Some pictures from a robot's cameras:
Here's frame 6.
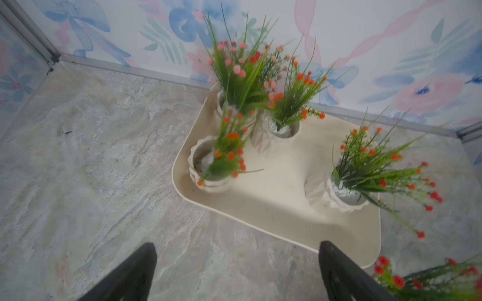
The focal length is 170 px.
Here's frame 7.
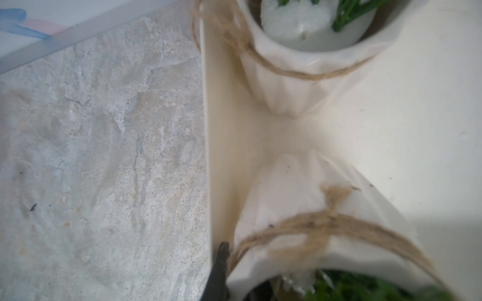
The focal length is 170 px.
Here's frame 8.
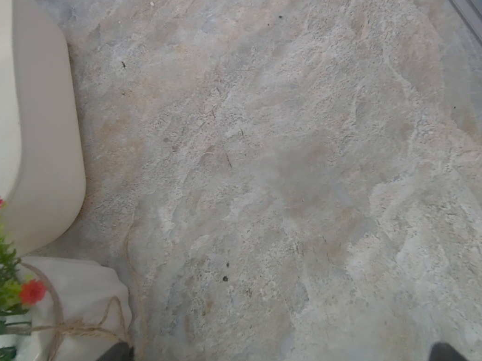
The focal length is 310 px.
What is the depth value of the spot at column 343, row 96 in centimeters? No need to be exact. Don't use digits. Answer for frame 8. Twenty-nine centimetres
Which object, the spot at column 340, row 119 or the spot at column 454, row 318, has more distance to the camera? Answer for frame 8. The spot at column 340, row 119
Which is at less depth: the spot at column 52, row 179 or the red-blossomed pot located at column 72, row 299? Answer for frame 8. The red-blossomed pot located at column 72, row 299
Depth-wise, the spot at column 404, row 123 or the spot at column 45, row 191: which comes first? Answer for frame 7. The spot at column 404, row 123
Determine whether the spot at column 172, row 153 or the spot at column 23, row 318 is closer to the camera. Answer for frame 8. The spot at column 23, row 318
